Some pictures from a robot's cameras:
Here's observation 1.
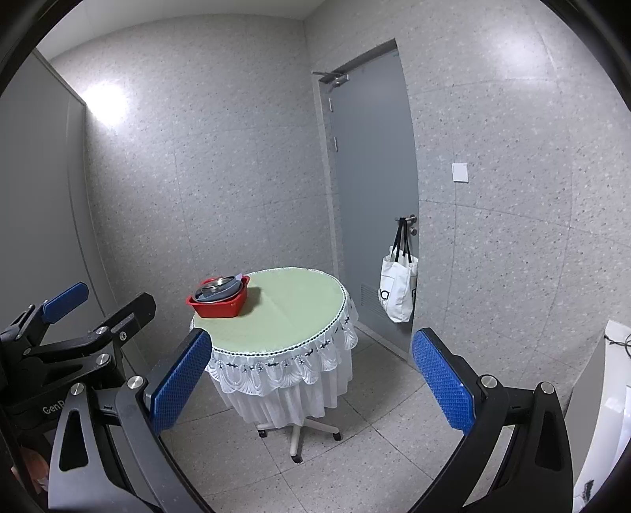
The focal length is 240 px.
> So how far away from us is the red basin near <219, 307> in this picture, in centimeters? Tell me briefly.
About 78.5 cm.
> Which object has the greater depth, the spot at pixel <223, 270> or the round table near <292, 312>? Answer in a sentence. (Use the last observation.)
I'd go with the spot at pixel <223, 270>.
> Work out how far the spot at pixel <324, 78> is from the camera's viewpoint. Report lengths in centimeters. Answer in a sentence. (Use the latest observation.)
The camera is 149.8 cm from the spot at pixel <324, 78>.
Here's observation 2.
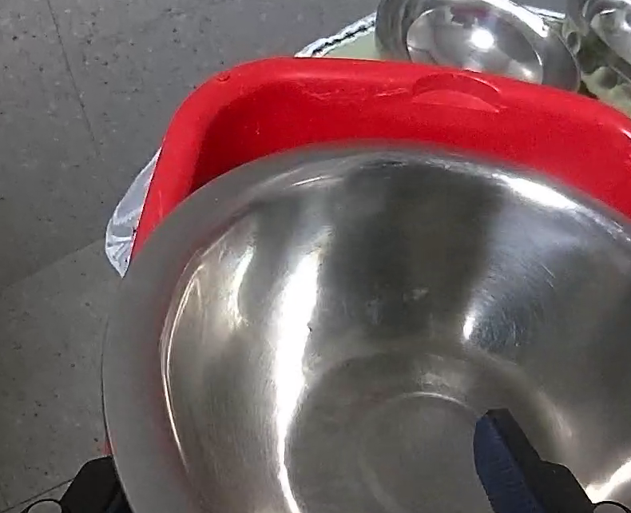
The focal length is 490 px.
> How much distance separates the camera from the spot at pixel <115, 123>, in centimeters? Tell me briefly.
About 103.0 cm from the camera.
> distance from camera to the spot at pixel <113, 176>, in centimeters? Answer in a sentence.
The depth is 116.4 cm.
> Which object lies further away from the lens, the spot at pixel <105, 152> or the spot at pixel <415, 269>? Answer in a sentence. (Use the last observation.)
It would be the spot at pixel <105, 152>.
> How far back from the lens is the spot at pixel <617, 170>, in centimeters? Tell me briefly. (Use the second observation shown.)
Maybe 23.0 cm.
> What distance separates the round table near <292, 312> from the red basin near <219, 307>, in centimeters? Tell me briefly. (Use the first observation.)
25.2 cm or so.
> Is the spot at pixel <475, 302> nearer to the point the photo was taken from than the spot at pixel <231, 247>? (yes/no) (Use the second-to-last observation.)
yes
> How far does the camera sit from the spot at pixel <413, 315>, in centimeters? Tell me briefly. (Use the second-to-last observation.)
148.1 cm from the camera.
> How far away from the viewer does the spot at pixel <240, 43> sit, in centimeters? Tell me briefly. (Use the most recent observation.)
Close to 105.5 cm.
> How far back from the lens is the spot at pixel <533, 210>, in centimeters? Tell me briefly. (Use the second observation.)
Looks like 16.9 cm.
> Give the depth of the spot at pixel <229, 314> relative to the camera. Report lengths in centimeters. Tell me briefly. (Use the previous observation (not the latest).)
Roughly 80.8 cm from the viewpoint.
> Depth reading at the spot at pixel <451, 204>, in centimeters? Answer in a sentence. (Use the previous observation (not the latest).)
The spot at pixel <451, 204> sits about 103.0 cm away.
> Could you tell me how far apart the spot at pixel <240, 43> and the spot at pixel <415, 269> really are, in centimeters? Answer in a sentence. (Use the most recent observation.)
That's roughly 102.8 cm.
